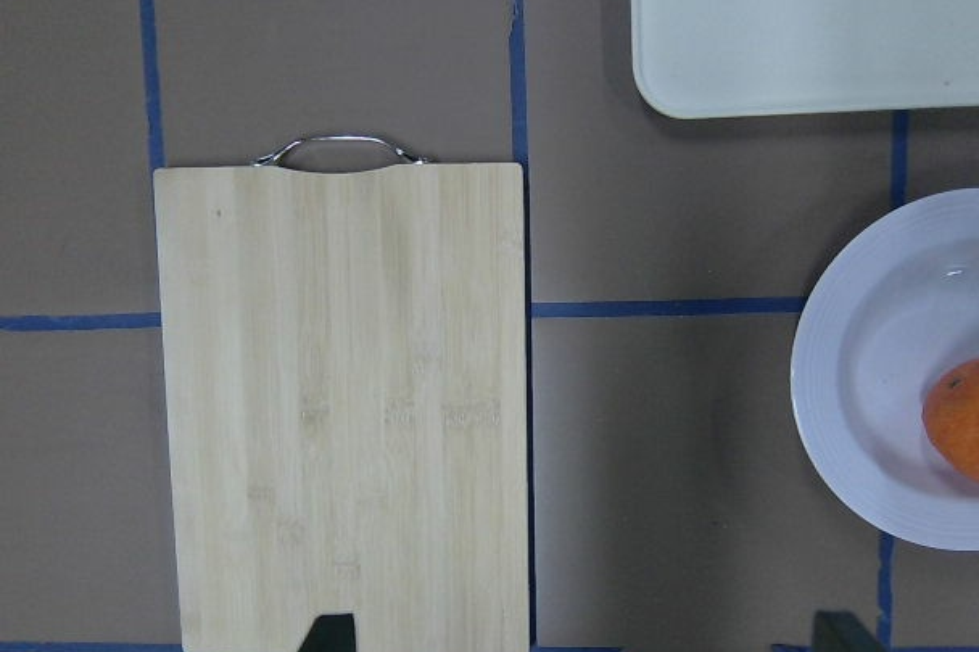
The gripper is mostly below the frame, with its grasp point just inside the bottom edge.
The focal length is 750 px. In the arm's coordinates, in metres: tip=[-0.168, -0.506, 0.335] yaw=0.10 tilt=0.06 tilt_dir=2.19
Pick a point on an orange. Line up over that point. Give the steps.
Orange: at (978, 404)
Spot straight below the gripper: (557, 418)
Error right in the image ≈ 0.248 m
Error up in the image ≈ 0.010 m
Image right, in the arm's axes = (cos(yaw), sin(yaw)) = (cos(0.10), sin(0.10)) = (0.995, 0.100)
Image up, in the arm's axes = (-sin(yaw), cos(yaw)) = (-0.100, 0.995)
Move = error right × image right + error up × image up = 0.248 × (0.995, 0.100) + 0.010 × (-0.100, 0.995) = (0.246, 0.035) m
New position = tip + move = (-0.168, -0.506) + (0.246, 0.035) = (0.078, -0.471) m
Length of the move = √(0.246² + 0.035²) = 0.248 m
Lined up already (within 0.02 m)? 0.248 ≥ 0.02, so no
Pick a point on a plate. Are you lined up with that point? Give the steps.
Plate: at (925, 295)
Spot straight below the gripper: (557, 418)
Error right in the image ≈ 0.233 m
Error up in the image ≈ 0.076 m
Image right, in the arm's axes = (cos(yaw), sin(yaw)) = (cos(0.10), sin(0.10)) = (0.995, 0.100)
Image up, in the arm's axes = (-sin(yaw), cos(yaw)) = (-0.100, 0.995)
Move = error right × image right + error up × image up = 0.233 × (0.995, 0.100) + 0.076 × (-0.100, 0.995) = (0.224, 0.099) m
New position = tip + move = (-0.168, -0.506) + (0.224, 0.099) = (0.056, -0.407) m
Length of the move = √(0.224² + 0.099²) = 0.245 m
Lined up (within 0.02 m)? 0.245 ≥ 0.02, so no
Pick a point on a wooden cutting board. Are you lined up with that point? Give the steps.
Wooden cutting board: at (345, 311)
Spot straight below the gripper: (557, 418)
Error right in the image ≈ -0.137 m
Error up in the image ≈ 0.074 m
Image right, in the arm's axes = (cos(yaw), sin(yaw)) = (cos(0.10), sin(0.10)) = (0.995, 0.100)
Image up, in the arm's axes = (-sin(yaw), cos(yaw)) = (-0.100, 0.995)
Move = error right × image right + error up × image up = -0.137 × (0.995, 0.100) + 0.074 × (-0.100, 0.995) = (-0.144, 0.060) m
New position = tip + move = (-0.168, -0.506) + (-0.144, 0.060) = (-0.312, -0.446) m
Length of the move = √((-0.144)² + 0.060²) = 0.156 m
Lined up (within 0.02 m)? 0.156 ≥ 0.02, so no
